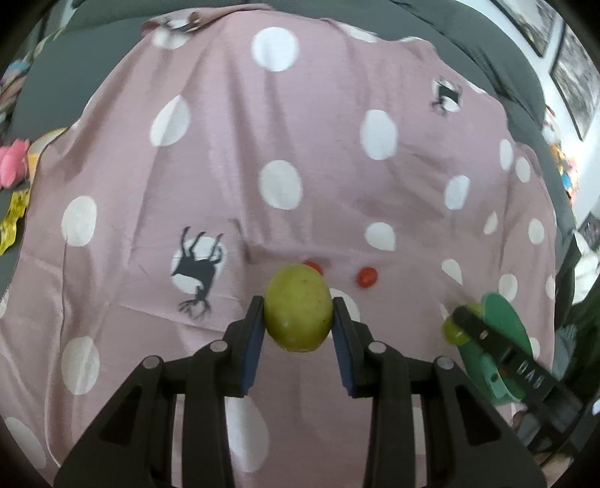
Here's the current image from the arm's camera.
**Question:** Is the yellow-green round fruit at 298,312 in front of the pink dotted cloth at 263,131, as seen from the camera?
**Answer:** Yes.

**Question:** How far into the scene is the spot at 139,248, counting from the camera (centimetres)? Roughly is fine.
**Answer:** Approximately 23 centimetres.

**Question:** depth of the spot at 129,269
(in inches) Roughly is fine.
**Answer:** Approximately 9 inches.

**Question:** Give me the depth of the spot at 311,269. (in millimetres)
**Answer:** Approximately 116 millimetres.

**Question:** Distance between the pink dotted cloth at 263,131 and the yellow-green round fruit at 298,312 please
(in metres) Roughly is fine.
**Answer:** Approximately 0.25 metres.

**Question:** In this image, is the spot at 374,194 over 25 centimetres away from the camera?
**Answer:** Yes.

